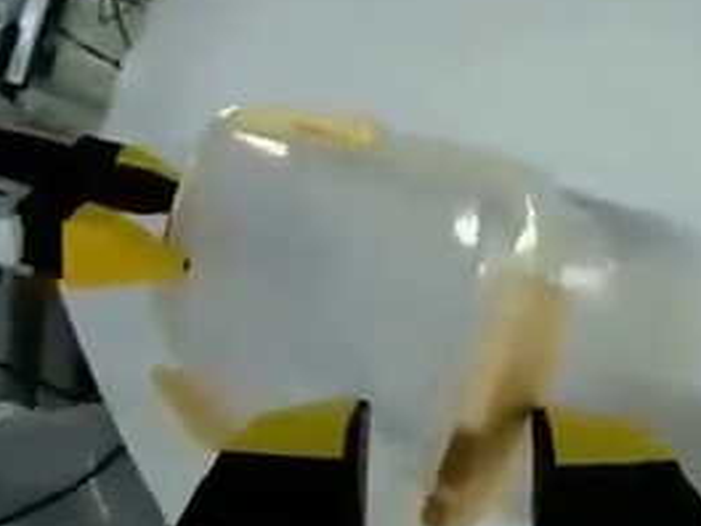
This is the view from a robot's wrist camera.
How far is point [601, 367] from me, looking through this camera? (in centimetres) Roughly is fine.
I'd estimate 17 cm.
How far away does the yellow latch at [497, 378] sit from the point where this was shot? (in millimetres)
The depth is 117 mm.
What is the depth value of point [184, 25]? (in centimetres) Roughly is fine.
Close to 52 cm.
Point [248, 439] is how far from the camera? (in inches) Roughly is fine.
Close to 4 in.
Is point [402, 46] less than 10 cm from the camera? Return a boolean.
False
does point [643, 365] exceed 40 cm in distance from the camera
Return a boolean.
False
